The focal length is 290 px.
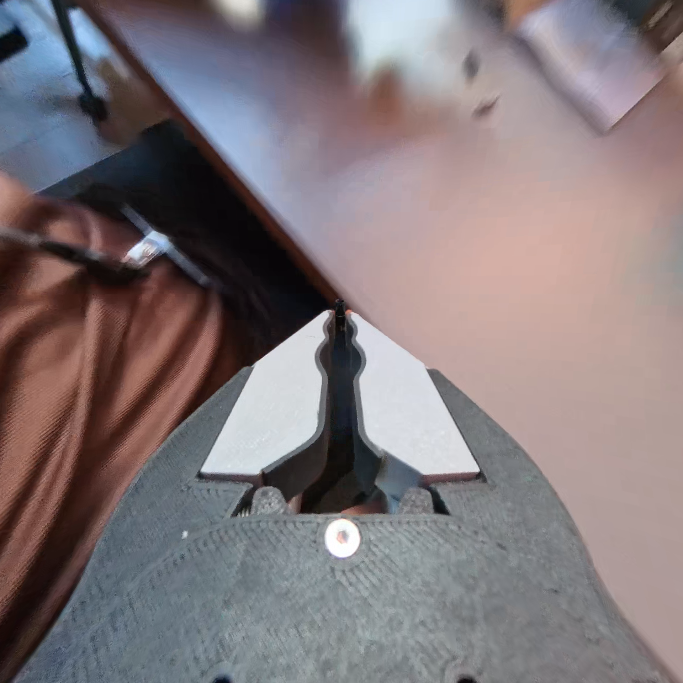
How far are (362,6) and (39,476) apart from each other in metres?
0.367

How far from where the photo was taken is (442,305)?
0.620 ft

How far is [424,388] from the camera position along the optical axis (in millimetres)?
88

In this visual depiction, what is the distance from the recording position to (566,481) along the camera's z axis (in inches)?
7.00

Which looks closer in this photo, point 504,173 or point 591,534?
point 591,534

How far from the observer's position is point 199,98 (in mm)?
190

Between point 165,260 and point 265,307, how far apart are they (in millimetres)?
85

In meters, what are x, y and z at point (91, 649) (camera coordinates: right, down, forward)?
(-0.033, 0.041, 0.038)

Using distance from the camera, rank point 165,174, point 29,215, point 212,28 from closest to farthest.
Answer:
point 29,215 → point 212,28 → point 165,174

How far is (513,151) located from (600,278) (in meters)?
0.117

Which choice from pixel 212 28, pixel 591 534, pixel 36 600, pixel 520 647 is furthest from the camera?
pixel 212 28

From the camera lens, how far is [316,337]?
0.367 ft

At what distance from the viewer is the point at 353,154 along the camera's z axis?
0.200 metres

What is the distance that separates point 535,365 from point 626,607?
0.480 ft

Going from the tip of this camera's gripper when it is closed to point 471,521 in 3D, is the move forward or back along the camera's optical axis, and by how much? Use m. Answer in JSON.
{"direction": "back", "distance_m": 0.097}

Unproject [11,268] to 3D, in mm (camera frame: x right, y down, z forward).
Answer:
(-156, -35, 135)

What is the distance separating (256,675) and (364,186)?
0.722 ft

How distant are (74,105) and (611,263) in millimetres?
1488

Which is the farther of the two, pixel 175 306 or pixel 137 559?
pixel 175 306

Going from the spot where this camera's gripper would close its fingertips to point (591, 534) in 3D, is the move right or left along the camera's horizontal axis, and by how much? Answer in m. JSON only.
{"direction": "right", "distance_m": 0.152}

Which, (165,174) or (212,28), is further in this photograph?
(165,174)

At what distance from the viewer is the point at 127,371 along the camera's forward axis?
0.502 ft

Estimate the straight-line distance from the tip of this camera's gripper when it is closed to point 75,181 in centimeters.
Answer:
28.9

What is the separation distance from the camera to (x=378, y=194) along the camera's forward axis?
197 millimetres

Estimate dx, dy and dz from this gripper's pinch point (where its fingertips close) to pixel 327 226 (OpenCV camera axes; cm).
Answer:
(-0.9, -6.1, 3.4)

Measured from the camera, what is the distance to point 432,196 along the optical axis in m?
0.204

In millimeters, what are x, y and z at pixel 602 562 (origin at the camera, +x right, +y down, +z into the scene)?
(156, 132, 171)
